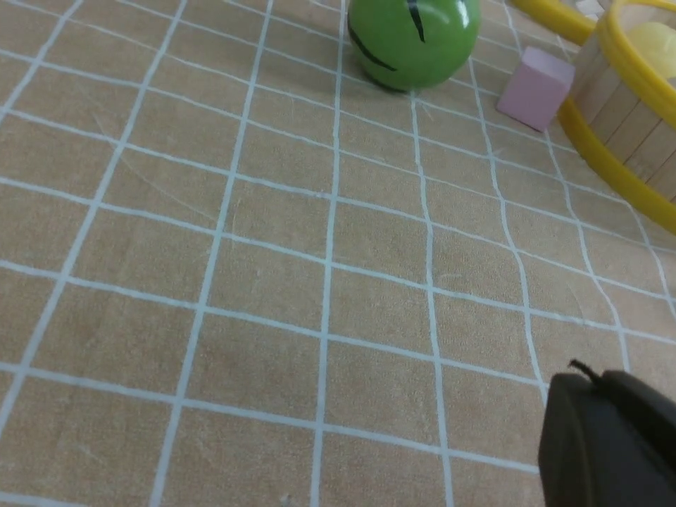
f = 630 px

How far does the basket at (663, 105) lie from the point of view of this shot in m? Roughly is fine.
0.37 meters
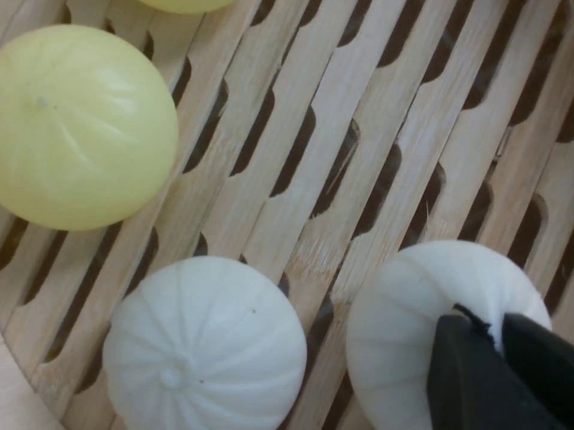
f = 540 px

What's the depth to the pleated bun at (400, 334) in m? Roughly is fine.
0.13 meters
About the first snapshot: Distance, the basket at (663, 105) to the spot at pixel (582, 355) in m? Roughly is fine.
0.17 meters
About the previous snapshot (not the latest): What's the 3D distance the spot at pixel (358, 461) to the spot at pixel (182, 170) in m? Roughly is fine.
0.14 meters
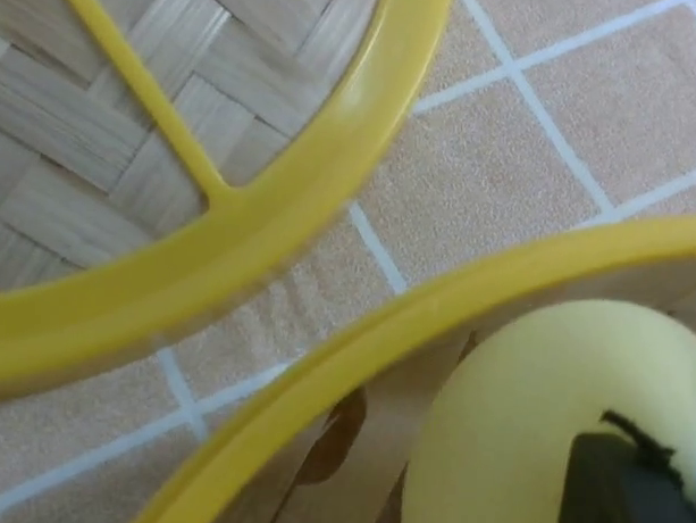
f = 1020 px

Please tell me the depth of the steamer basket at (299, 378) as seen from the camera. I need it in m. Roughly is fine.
0.13 meters
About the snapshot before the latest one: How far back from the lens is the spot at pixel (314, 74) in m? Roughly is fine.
0.17 meters
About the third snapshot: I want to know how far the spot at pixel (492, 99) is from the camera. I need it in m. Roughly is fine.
0.23 meters
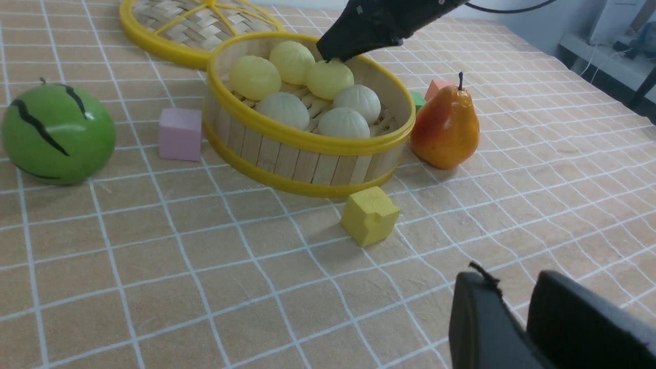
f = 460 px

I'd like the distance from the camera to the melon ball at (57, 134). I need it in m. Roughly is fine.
0.32 meters
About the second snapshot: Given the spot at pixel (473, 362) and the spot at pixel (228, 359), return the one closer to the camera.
the spot at pixel (473, 362)
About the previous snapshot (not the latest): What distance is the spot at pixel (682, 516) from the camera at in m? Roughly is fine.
0.10 meters
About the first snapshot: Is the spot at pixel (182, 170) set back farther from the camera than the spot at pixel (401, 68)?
nope
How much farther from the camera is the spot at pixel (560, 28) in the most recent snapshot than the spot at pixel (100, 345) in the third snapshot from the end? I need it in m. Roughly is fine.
1.12 meters
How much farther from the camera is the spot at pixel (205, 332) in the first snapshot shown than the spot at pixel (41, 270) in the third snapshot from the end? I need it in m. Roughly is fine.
0.06 meters
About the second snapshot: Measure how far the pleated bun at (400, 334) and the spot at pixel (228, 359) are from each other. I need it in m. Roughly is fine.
0.04 meters
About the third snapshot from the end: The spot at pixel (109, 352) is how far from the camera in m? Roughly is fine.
0.13 meters
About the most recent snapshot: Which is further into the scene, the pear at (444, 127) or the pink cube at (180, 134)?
the pear
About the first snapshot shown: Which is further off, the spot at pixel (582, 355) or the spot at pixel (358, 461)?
the spot at pixel (582, 355)
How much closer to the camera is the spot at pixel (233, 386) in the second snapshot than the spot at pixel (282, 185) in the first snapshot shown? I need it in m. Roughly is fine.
0.17 meters
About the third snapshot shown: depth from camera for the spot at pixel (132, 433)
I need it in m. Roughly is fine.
0.18 meters
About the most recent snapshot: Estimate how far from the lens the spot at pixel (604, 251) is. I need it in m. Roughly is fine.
0.50 meters
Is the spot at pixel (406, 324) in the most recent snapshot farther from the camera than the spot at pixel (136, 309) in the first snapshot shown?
yep
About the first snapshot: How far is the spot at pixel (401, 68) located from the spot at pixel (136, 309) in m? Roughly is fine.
0.21 meters
